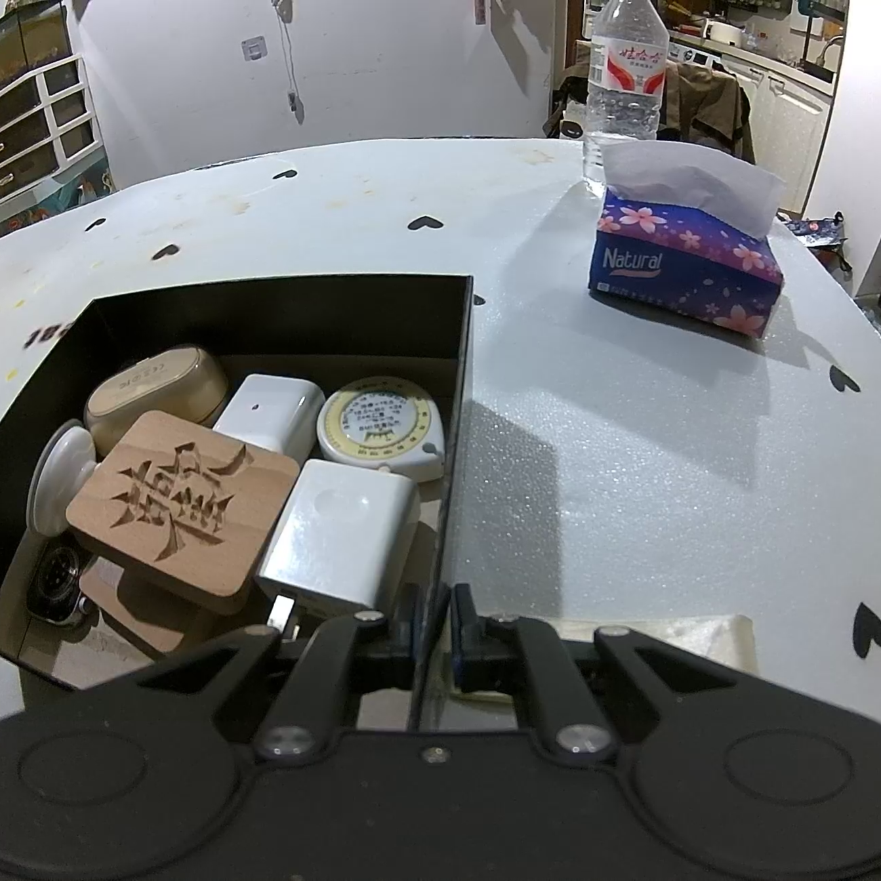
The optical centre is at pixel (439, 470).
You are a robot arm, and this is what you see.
Along the camera axes (x forward, y left, z up), how far is the white charger from the camera in each direction? Give signed values in m.
Answer:
[0.164, 0.032, -0.022]
Express the location of the round tape measure relative to the camera as a 3D vector in m, with the axes being x forward, y left, z up.
Answer:
[0.205, 0.024, 0.017]
Estimate the camera-relative 3D coordinates of the watch. Units: m. Axes: x forward, y left, z up.
Answer:
[0.169, 0.167, -0.050]
